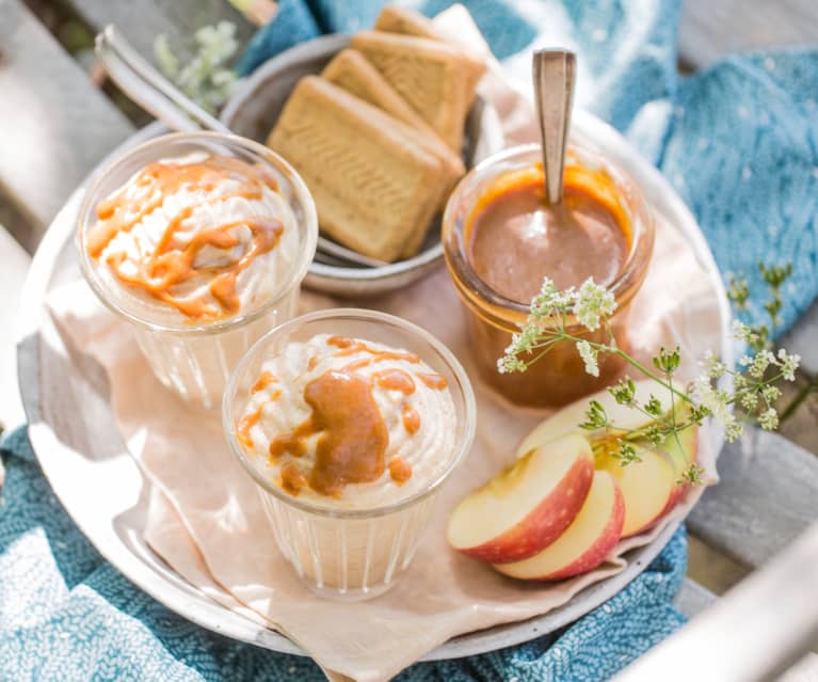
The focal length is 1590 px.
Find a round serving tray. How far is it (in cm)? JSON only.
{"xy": [124, 491], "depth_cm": 59.9}
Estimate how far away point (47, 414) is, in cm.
60.9
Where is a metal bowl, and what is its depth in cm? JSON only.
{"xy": [268, 109], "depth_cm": 66.0}
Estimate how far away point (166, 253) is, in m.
0.564
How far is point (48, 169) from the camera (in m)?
0.686
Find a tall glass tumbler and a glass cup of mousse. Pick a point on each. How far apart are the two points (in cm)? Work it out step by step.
Tall glass tumbler: pixel (349, 530), depth: about 53.9 cm
Glass cup of mousse: pixel (349, 441), depth: about 51.9 cm
Gap across the image: about 3.2 cm
Depth gap = 53.9 - 51.9 = 2.0 cm
Distance = sqrt(gap across the image^2 + depth gap^2) = sqrt(3.2^2 + 2.0^2) = 3.8 cm
